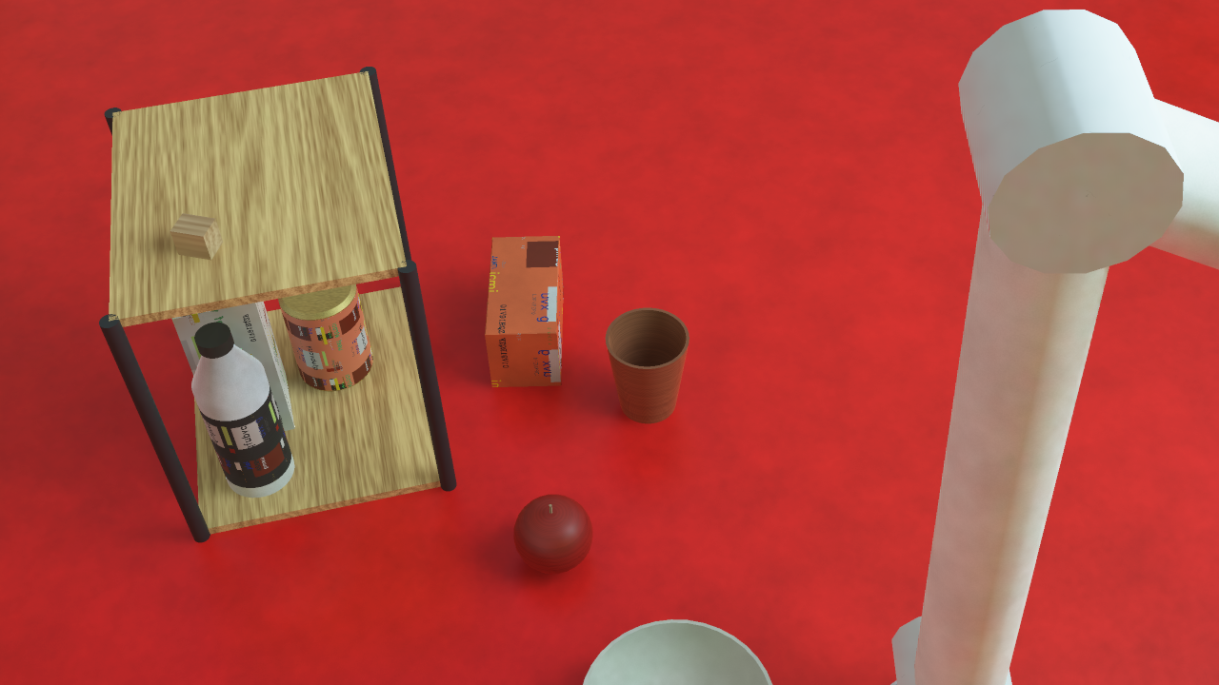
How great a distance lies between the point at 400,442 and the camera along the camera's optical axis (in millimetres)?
1297

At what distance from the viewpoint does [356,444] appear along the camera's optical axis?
129.7cm

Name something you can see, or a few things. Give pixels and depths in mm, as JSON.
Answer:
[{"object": "bottle", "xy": [240, 415], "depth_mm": 1174}, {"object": "box", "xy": [525, 312], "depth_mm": 1314}]

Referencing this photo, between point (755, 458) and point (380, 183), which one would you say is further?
point (755, 458)

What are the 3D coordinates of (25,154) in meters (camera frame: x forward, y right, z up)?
(1.626, -0.700, 0.225)

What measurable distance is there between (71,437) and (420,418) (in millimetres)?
342

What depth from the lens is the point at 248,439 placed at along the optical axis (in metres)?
1.197

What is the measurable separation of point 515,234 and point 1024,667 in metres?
0.704

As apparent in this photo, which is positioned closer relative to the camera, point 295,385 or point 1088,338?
point 1088,338

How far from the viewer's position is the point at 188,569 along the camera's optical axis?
121.6 centimetres

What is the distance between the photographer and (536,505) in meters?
1.177

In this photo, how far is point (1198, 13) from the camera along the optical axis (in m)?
1.754

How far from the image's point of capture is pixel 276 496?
4.127 feet

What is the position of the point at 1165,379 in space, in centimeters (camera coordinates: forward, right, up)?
(133.5, 54.6, -3.6)

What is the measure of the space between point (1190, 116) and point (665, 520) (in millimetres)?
705

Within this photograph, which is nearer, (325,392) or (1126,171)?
(1126,171)

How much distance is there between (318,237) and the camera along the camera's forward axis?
42.89 inches

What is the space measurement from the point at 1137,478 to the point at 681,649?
46.7cm
